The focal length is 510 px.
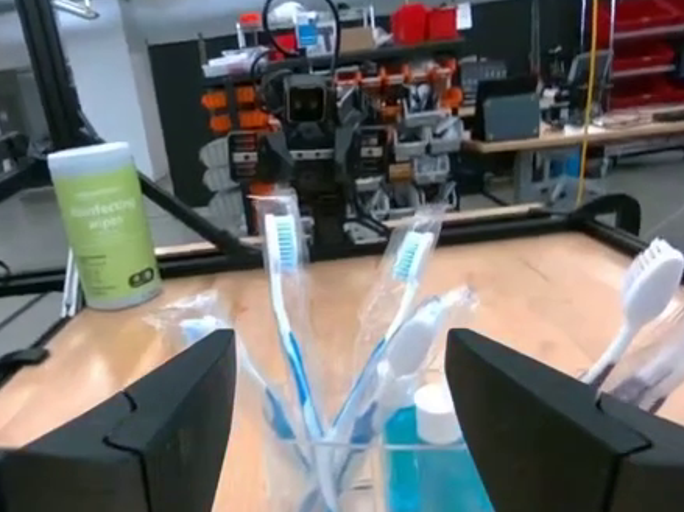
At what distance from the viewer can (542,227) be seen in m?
0.768

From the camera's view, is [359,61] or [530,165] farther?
[530,165]

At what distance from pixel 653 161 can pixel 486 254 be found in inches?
188.93

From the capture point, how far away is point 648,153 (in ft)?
15.348

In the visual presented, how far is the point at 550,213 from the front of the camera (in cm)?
79.2

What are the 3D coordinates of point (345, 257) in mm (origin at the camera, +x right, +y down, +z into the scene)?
(3, 3, 755)

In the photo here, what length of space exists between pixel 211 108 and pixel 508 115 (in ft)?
4.837

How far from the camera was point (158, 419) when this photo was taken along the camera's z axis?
63 mm

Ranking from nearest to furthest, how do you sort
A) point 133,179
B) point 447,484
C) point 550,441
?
point 550,441
point 447,484
point 133,179

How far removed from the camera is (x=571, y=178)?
3.754 meters

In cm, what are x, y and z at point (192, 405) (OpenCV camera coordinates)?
(-2.2, 2.2, 7.2)

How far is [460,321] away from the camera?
0.532 m

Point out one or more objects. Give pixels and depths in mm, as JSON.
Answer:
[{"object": "pale-green container", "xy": [103, 227], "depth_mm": 608}]

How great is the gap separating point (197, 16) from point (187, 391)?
17.222ft

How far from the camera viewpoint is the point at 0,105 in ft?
15.258

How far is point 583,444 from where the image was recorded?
66 mm

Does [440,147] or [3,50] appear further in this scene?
[3,50]

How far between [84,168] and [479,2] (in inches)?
190.04
